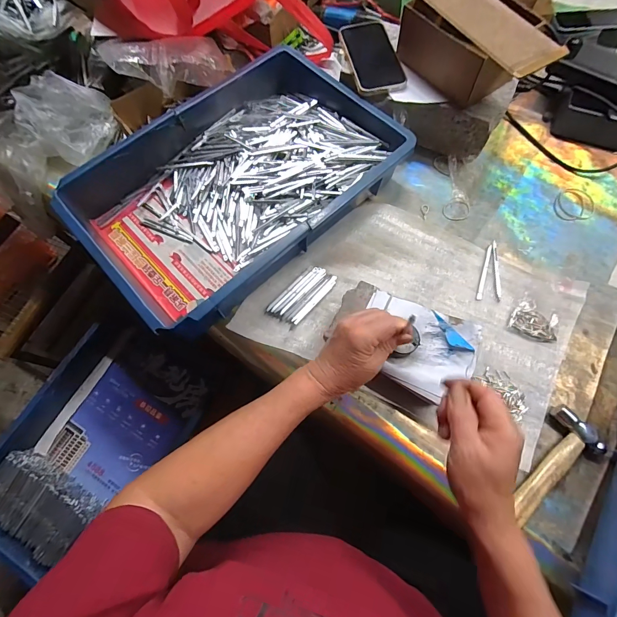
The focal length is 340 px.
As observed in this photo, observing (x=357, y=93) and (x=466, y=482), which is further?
(x=357, y=93)

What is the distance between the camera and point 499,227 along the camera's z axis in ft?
1.63

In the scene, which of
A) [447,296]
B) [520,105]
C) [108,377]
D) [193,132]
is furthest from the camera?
[108,377]

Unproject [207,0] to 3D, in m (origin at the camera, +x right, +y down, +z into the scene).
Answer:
(-0.159, -0.483, 0.530)

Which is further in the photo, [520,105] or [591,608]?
[520,105]

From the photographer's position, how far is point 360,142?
50.5cm

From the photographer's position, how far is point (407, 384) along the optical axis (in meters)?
0.39

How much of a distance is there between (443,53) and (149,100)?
45.6 centimetres

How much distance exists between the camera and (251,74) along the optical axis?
20.93 inches

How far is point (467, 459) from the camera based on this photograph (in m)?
0.26

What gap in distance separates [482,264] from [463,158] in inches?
7.11

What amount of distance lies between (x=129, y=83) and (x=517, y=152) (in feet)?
2.18

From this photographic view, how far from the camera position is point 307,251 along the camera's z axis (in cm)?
48.4

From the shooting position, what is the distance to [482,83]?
449 millimetres

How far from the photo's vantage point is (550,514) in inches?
14.60

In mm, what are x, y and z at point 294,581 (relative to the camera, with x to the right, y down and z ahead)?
(-11, 216, 267)

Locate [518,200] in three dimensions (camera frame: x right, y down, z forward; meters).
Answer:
(0.317, -0.163, 0.512)

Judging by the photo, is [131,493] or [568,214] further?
[568,214]

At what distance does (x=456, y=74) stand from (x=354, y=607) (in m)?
0.60

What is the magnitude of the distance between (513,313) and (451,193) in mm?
203

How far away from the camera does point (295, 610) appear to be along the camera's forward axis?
23.3 centimetres

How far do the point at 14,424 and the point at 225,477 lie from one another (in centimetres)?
52.1

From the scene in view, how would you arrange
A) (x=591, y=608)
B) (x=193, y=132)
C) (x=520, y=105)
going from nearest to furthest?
(x=591, y=608)
(x=193, y=132)
(x=520, y=105)
